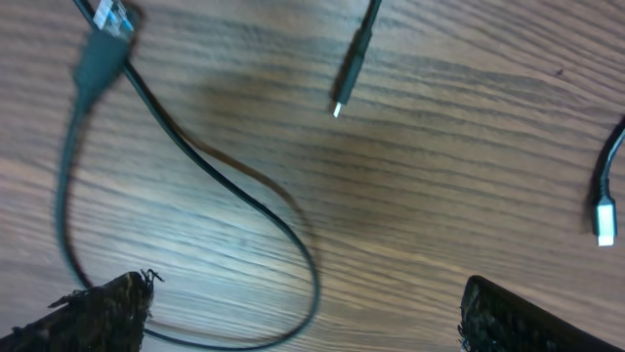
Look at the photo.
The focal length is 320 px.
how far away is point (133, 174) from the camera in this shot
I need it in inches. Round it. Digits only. 7
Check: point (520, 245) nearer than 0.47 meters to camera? yes
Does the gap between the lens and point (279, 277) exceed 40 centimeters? no
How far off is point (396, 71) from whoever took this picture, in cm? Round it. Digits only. 16
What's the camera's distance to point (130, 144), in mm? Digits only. 163
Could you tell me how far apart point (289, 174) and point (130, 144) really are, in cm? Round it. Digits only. 8
